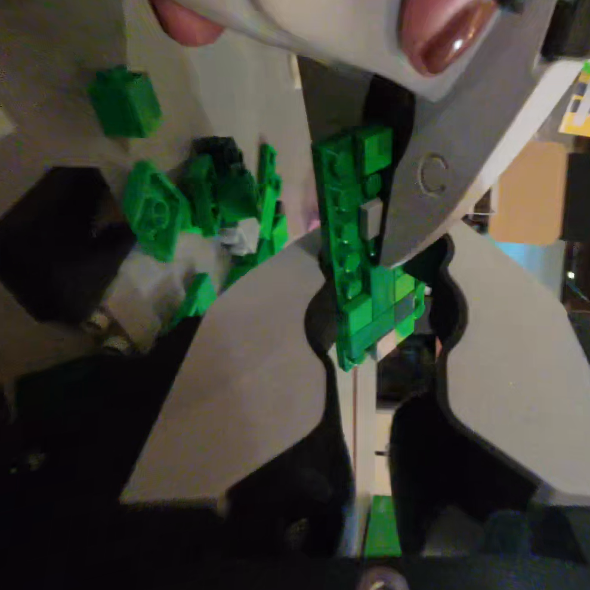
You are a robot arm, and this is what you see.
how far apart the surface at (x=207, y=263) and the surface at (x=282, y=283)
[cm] 4
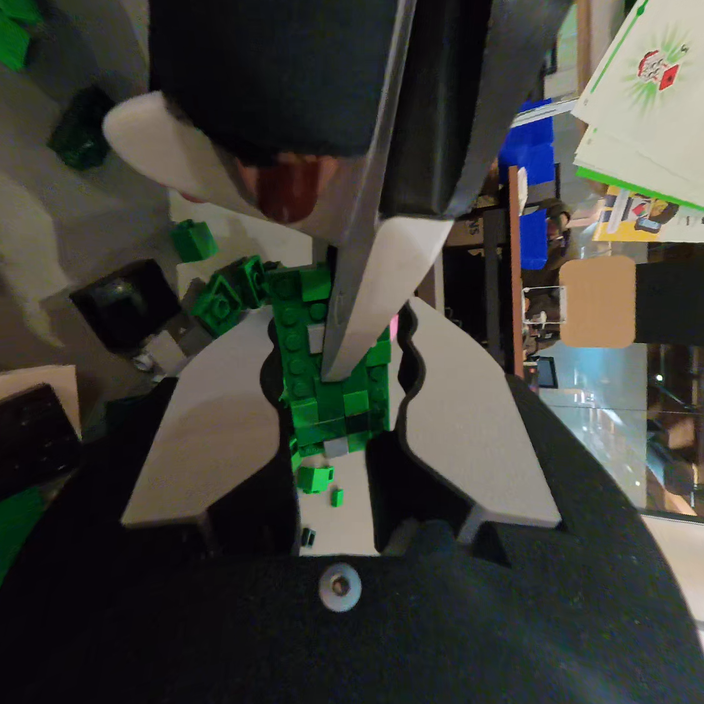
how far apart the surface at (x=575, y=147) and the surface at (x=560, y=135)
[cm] 18
